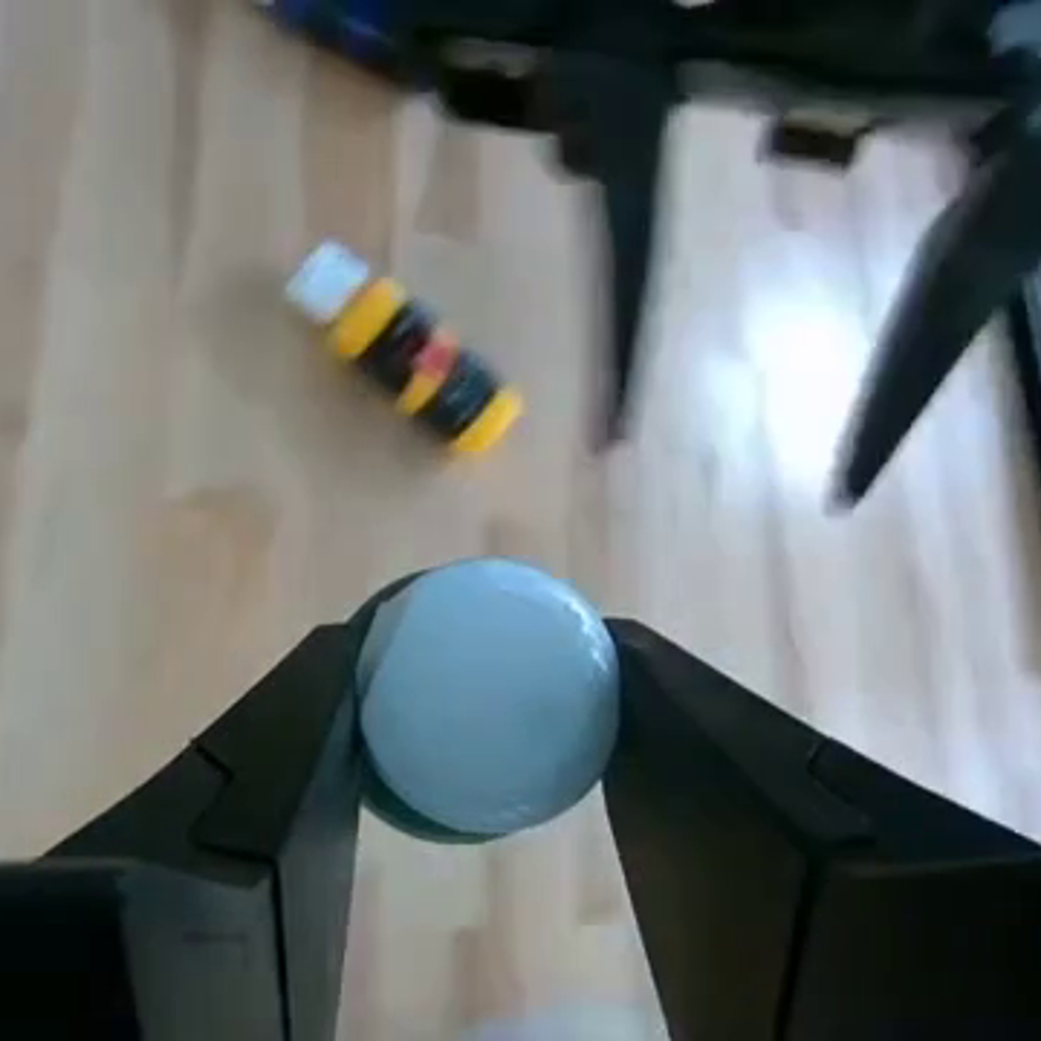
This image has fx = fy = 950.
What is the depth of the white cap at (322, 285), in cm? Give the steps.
True size ≈ 2.8 cm
Opposite edges: (301, 310), (352, 254)
Size in the image = sqrt((352 - 301)^2 + (310 - 254)^2) = 76 px
Distance from the camera = focal length * true size / size in the image = 950 * 2.8 / 76 = 35.0 cm
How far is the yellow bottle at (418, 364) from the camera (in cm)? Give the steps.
True size ≈ 10.0 cm
Opposite edges: (304, 262), (500, 438)
Size in the image = sqrt((500 - 304)^2 + (438 - 262)^2) = 263 px
Distance from the camera = focal length * true size / size in the image = 950 * 10.0 / 263 = 36.1 cm
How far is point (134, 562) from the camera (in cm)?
32.0
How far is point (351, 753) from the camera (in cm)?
8.8
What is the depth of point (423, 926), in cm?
33.4
